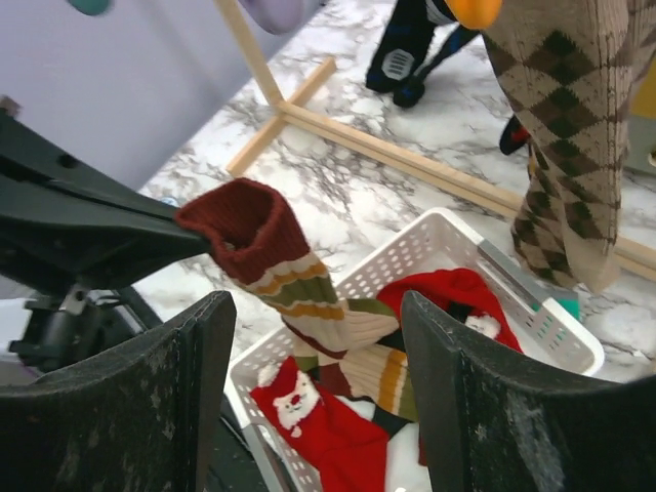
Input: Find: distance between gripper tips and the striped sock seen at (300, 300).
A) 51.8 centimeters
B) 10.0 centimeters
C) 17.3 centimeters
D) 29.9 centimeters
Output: B
